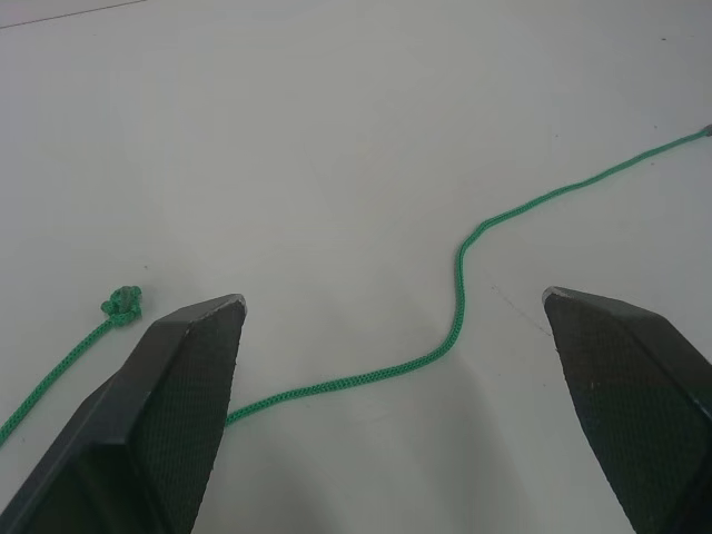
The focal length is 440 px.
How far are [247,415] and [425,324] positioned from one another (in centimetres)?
6.9

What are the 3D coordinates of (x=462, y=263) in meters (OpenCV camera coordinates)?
(0.043, -0.001, 0.178)

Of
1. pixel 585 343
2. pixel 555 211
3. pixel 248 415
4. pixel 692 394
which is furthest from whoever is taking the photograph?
pixel 555 211

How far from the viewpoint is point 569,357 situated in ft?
0.301

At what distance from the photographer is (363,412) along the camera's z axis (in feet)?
0.461

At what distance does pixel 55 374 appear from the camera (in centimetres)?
14.2

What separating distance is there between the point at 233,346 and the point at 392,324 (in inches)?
3.04

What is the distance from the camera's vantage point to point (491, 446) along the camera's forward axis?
5.22 inches

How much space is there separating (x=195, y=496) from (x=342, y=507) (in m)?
0.064

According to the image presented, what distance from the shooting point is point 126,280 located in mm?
163

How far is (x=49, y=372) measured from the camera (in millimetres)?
143

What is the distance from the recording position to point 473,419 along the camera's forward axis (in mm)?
139

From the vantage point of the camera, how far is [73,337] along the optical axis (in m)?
0.150

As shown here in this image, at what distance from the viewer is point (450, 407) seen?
0.465 ft

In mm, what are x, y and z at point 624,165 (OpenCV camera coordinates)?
(139, -53, 225)

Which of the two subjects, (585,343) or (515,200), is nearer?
(585,343)

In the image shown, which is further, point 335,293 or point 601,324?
point 335,293

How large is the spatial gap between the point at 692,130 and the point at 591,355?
0.243m

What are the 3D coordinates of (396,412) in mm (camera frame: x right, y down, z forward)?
(13, 47, 141)

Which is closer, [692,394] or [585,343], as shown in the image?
[692,394]

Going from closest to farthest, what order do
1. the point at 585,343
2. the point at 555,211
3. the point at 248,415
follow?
the point at 585,343
the point at 248,415
the point at 555,211

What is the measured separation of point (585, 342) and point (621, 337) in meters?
0.012

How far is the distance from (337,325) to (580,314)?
89 millimetres
